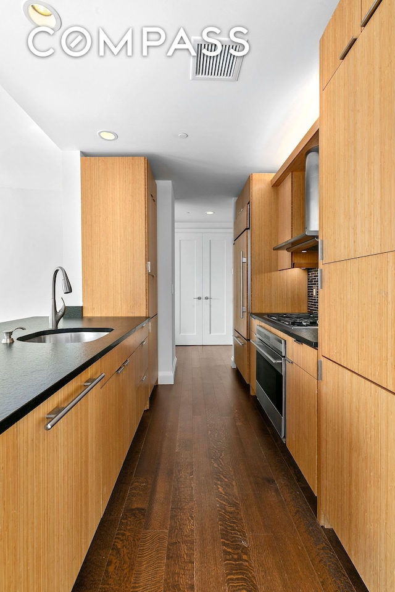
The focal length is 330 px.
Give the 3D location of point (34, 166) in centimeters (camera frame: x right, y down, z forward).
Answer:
(-145, -116, 296)

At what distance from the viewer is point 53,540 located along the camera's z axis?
37.5 inches

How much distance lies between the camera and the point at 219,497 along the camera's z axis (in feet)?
5.99

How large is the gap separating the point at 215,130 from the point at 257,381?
7.55 ft

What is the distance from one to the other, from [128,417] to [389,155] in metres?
1.93

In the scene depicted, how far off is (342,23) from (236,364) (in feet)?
12.7

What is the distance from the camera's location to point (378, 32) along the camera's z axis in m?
1.11

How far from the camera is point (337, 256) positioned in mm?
1434

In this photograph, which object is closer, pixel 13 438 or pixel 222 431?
pixel 13 438

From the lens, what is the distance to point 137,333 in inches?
99.3

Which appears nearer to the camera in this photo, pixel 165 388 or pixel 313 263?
pixel 313 263

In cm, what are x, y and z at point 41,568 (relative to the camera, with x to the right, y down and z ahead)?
(-41, 72, 87)

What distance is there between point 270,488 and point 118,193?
8.60ft

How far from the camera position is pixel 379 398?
1.10m

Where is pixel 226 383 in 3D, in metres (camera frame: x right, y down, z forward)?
(0.36, 1.06, 4.03)

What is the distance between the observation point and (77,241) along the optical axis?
10.1 ft

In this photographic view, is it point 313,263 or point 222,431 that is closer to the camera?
point 222,431

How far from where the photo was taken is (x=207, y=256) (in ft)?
22.3

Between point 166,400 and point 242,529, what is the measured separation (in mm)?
1936

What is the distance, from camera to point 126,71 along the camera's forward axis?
77.3 inches

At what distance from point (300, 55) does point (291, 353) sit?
175 cm

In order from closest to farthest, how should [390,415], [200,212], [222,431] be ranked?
[390,415] < [222,431] < [200,212]

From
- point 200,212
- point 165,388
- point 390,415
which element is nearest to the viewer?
point 390,415
